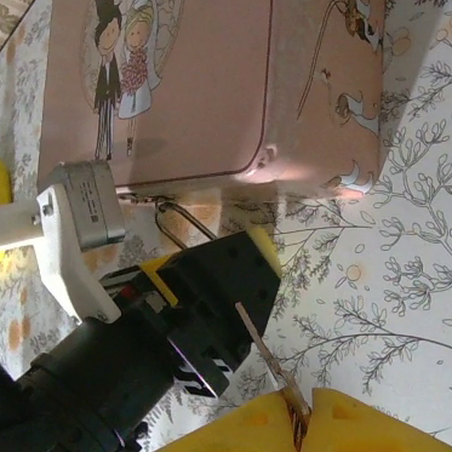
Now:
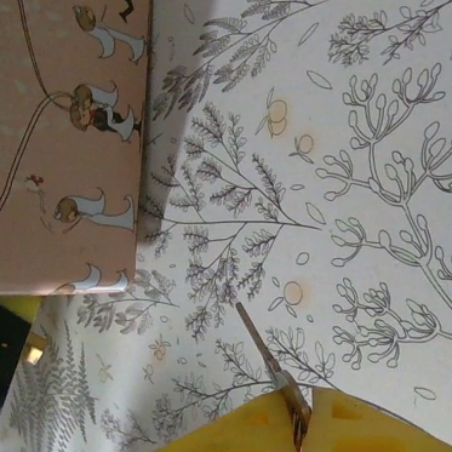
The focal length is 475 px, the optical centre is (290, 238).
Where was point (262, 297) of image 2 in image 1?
[330, 279]
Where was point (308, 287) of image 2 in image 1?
[364, 267]
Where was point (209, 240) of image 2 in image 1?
[285, 245]
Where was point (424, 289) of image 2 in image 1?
[444, 256]
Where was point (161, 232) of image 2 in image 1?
hidden
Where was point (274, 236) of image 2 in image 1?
[337, 236]
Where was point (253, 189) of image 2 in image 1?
[320, 206]
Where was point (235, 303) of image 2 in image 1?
[308, 287]
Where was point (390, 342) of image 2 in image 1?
[424, 294]
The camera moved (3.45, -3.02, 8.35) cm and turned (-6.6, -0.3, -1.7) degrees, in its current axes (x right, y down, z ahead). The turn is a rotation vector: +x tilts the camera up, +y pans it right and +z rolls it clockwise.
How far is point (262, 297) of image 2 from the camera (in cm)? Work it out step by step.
In image 1: (330, 279)
Lens distortion: small
With the camera's turn undone = (330, 279) rotated by (6.6, 0.3, 1.7) degrees = (332, 225)
Shift in y = 225 - 297 = -72 px
Pixels from centre = 225 - 238 = -13 px
Depth = (focal length × move down - pixels from centre × move ahead) / shift = (475 × (-3.02) - (-13) × 8.35) / (-72) = (-1434.5 - (-108.55)) / (-72) = -1325.95 / (-72) = 18.4 cm
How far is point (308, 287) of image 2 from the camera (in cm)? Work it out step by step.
In image 1: (364, 267)
Lens distortion: small
With the camera's turn undone = (364, 267) rotated by (6.6, 0.3, 1.7) degrees = (366, 214)
Shift in y = 214 - 287 = -73 px
Pixels from centre = 214 - 238 = -24 px
Depth = (focal length × move down - pixels from centre × move ahead) / shift = (475 × (-3.02) - (-24) × 8.35) / (-73) = (-1434.5 - (-200.4)) / (-73) = -1234.1 / (-73) = 16.9 cm
